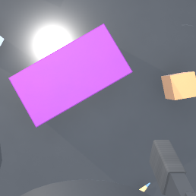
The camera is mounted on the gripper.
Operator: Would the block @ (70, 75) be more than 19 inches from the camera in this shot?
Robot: No
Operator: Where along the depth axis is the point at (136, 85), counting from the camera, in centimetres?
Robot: About 33.2 centimetres from the camera.
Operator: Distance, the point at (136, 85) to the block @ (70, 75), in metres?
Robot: Approximately 0.103 metres.
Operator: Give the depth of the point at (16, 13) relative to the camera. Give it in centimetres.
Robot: I'd say 30.7 centimetres.
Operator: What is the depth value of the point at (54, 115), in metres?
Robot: About 0.257 metres from the camera.
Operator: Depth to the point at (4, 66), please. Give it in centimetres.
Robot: It's about 30.9 centimetres away.
